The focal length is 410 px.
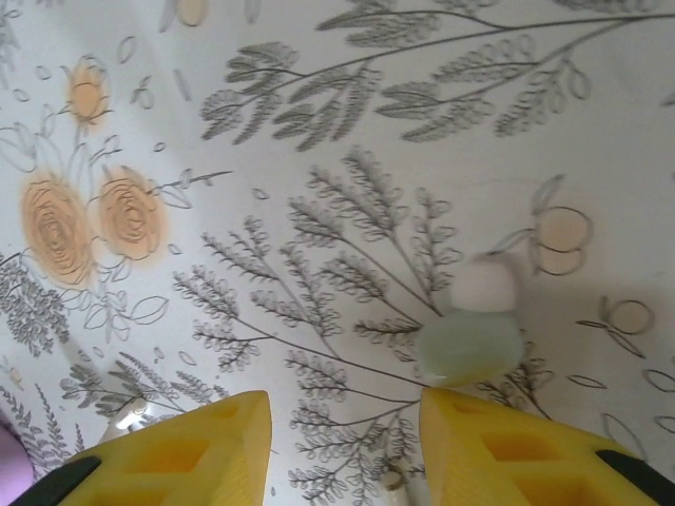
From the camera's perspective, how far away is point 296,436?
121 millimetres

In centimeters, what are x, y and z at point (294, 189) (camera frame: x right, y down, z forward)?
(-1.1, -1.5, 10.1)

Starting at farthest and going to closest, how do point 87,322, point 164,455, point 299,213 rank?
1. point 87,322
2. point 299,213
3. point 164,455

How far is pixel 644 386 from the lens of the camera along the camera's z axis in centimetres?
7.8

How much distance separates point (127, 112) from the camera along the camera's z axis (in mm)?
118

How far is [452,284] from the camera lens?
0.293ft

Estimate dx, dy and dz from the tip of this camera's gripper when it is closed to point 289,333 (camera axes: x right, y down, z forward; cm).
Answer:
(-1.5, -1.3, 1.9)

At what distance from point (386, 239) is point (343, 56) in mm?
41

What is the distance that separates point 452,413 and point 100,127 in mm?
126

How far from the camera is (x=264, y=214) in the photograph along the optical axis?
106 millimetres

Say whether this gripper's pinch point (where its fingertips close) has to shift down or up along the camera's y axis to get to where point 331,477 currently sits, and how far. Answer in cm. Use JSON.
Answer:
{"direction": "down", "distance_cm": 3.0}

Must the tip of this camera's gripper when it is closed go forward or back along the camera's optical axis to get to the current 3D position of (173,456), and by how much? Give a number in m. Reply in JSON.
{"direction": "back", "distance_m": 0.021}

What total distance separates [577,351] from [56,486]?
0.299 ft

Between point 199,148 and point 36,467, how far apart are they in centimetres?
20.4

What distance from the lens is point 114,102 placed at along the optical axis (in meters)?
0.120

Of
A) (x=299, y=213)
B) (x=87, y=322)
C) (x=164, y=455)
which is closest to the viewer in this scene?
(x=164, y=455)

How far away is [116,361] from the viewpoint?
0.499 ft

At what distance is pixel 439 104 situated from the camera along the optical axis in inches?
3.20

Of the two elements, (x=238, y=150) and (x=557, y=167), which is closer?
(x=557, y=167)

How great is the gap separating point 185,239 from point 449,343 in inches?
3.14

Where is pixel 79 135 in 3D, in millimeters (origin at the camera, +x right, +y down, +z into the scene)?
(-83, -37, 130)

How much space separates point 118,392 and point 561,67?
17.4cm

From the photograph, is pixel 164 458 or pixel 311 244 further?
pixel 311 244

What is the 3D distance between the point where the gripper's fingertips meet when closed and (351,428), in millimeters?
22

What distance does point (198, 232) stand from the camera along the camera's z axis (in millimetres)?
118

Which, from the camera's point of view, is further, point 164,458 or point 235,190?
point 235,190

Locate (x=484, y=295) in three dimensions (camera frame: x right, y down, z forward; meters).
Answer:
(0.030, 0.009, 0.086)
